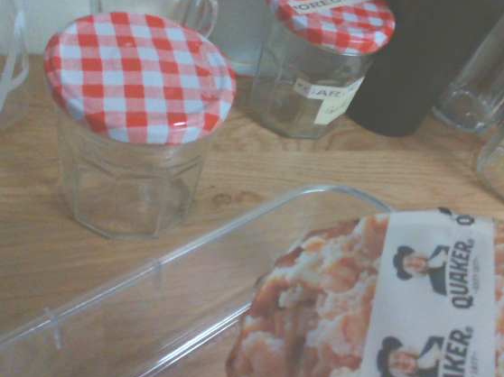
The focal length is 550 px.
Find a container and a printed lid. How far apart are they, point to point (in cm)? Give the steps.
Container: at (330, 21), depth ≈ 32.2 cm
Printed lid: at (137, 78), depth ≈ 24.6 cm
Difference in the image plane ≈ 10.4 cm
Depth difference = 32.2 − 24.6 = 7.6 cm
Straight-line distance = √(difference in the image plane² + depth difference²) = √(10.4² + 7.6²) = 12.9 cm
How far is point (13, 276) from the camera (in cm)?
27.0
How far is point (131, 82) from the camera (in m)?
0.243
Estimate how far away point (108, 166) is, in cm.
25.4
